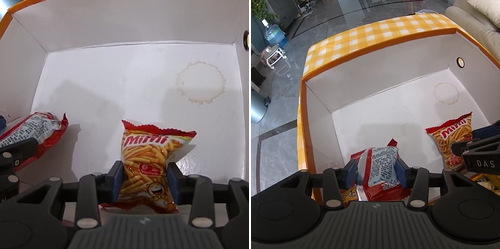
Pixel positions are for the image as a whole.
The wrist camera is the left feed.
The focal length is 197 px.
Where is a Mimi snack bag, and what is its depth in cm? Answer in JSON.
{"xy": [151, 158], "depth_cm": 13.6}
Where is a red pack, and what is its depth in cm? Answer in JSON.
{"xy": [36, 132], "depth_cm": 16.7}
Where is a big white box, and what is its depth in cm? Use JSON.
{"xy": [122, 15], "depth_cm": 20.3}
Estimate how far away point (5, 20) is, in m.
0.18
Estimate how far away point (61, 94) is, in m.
0.25
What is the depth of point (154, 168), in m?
0.13
